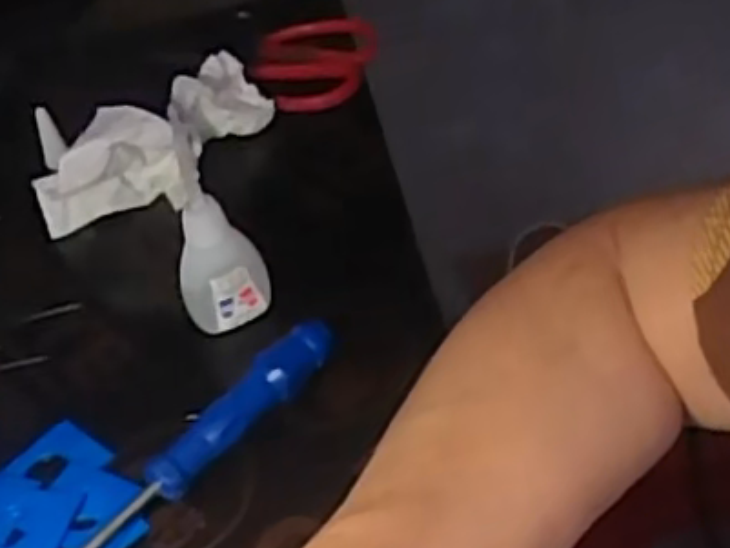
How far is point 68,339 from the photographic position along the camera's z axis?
0.468m

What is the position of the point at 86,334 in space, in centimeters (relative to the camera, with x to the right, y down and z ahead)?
(-12.0, 2.5, 46.8)

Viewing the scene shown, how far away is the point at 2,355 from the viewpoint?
1.535 ft

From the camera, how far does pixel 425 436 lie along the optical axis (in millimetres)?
330

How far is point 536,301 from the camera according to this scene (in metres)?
0.370

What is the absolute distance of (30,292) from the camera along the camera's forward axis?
1.625 feet

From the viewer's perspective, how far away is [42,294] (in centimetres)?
49.3

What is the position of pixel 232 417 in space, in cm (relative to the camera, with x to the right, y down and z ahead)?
(-5.0, 5.4, 40.6)

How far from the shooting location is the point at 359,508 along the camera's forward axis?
0.308m

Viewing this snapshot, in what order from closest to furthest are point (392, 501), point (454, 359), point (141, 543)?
1. point (392, 501)
2. point (454, 359)
3. point (141, 543)

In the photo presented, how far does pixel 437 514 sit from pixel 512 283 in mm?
101

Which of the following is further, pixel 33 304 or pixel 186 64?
pixel 186 64

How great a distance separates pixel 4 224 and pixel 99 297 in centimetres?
6.9

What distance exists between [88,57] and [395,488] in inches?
15.20

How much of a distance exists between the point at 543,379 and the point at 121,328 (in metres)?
0.208

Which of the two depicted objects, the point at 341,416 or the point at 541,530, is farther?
the point at 341,416

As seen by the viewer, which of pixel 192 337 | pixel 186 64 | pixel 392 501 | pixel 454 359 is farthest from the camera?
pixel 186 64

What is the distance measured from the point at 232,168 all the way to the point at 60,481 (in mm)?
185

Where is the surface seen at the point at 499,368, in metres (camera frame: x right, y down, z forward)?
(0.045, 0.031, 0.348)

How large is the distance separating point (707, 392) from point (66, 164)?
0.976 feet

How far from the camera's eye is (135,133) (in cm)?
48.6

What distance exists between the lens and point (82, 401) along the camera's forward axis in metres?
0.445
